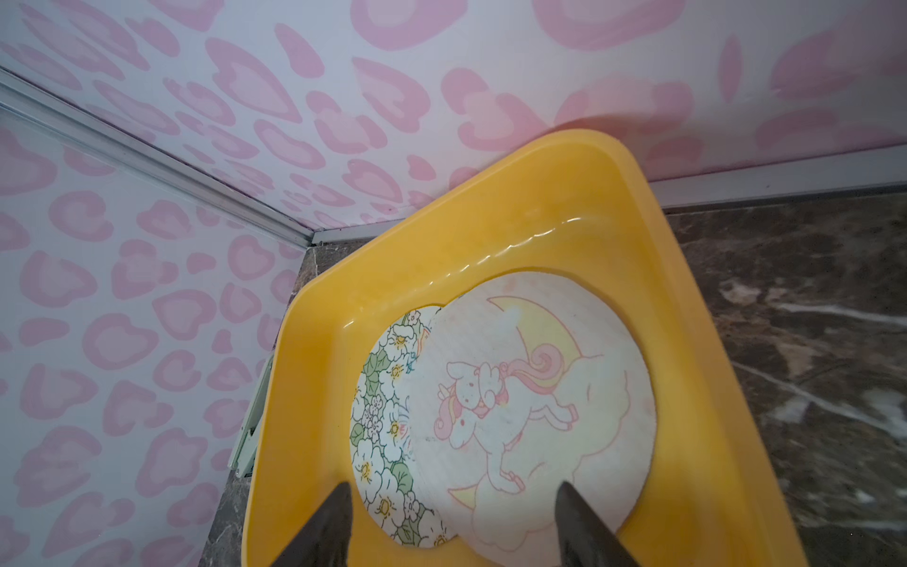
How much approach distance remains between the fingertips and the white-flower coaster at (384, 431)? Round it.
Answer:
6 in
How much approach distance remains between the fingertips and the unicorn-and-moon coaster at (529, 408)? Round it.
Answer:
4 in
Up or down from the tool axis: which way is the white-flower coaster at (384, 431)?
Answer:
Down
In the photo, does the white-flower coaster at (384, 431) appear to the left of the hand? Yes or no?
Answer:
Yes
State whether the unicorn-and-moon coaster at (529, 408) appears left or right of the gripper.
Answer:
Right
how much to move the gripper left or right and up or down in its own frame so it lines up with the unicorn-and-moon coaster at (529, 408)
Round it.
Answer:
Right 2 in, down 3 in
